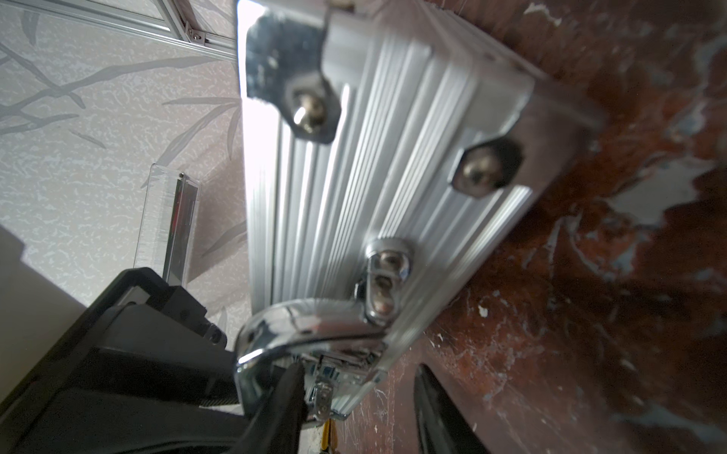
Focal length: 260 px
**Question:** For alignment with the small chrome latch at (320, 397), is a left correction of the hand required? Write 1 for yes and 0 for no.
**Answer:** 1

